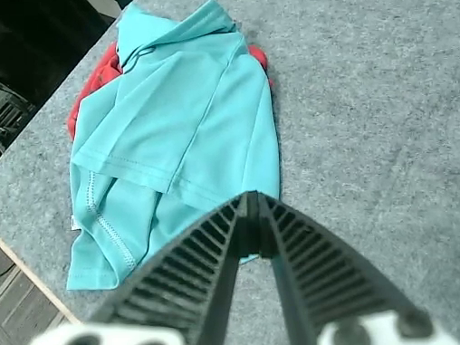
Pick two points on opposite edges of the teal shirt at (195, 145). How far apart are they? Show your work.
Real size ≈ 17.4 cm
Edges: (71, 145), (278, 145)
Apparent size = 278 - 71 = 207 px
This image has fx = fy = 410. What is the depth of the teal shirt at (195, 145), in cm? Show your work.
Distance from the camera = focal length * real size / apparent size = 410 * 17.4 / 207 = 34.5 cm
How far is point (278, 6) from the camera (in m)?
0.428
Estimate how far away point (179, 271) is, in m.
0.094
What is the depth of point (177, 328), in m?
0.078
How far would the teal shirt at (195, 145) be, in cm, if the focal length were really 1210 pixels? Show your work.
Distance from the camera = focal length * real size / apparent size = 1210 * 17.4 / 207 = 101.7 cm
